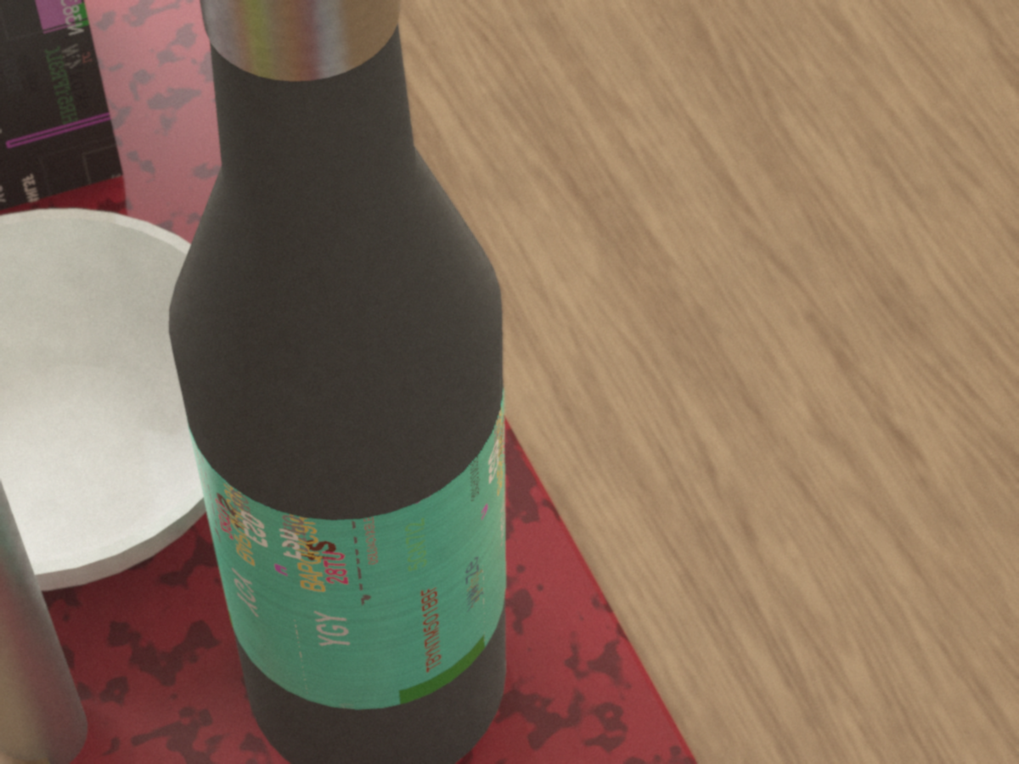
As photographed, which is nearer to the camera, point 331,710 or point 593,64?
point 331,710

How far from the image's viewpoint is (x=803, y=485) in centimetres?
164.0

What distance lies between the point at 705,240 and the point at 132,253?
4.146 ft

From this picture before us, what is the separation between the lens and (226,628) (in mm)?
512

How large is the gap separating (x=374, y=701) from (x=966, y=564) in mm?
1206

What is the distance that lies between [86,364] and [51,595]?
64 mm

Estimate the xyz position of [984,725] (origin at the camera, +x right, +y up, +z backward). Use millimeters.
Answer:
(332, -240, -1526)

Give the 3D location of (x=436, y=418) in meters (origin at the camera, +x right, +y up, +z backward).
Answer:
(-0.013, -0.006, -0.379)

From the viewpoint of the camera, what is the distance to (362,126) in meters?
0.334

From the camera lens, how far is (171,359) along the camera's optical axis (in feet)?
1.785

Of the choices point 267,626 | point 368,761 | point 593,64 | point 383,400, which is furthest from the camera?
point 593,64

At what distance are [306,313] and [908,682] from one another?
4.093 ft

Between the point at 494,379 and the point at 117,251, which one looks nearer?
the point at 494,379

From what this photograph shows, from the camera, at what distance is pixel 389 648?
435mm

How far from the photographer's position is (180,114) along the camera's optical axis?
0.605m

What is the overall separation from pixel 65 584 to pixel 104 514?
0.038 m

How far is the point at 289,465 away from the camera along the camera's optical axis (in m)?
0.381

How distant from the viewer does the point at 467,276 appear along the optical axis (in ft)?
1.237

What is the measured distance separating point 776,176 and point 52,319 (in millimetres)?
1319

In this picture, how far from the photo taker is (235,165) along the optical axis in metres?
0.345

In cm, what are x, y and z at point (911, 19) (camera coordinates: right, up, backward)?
(35.3, 31.9, -191.9)

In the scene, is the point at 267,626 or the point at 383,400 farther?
the point at 267,626

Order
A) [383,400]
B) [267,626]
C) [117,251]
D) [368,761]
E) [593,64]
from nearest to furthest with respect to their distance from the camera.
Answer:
[383,400] → [267,626] → [368,761] → [117,251] → [593,64]
